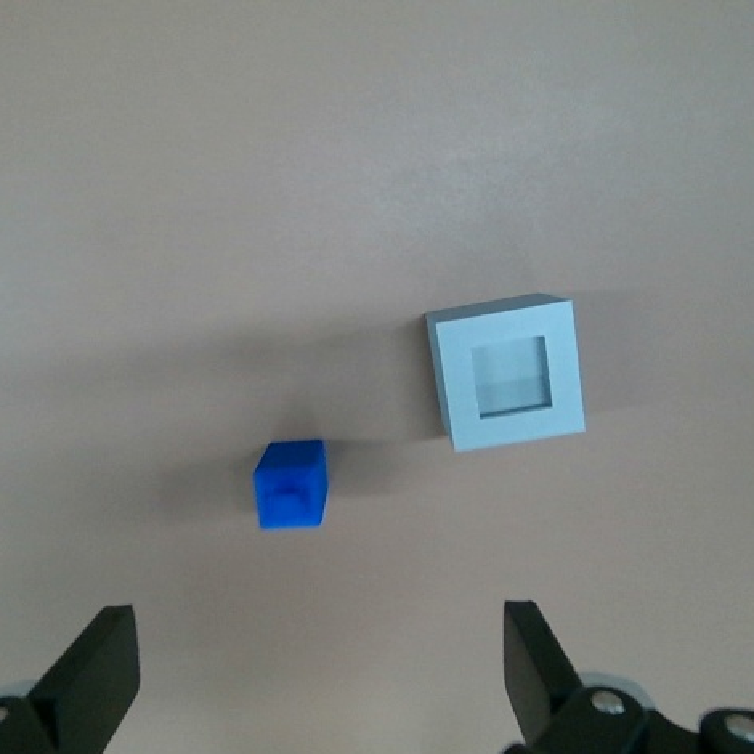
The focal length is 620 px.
The three-part move needed to put the fingertips on the blue block near (x=506, y=353) is 10.4cm to the right, 4.1cm up and 27.4cm forward.
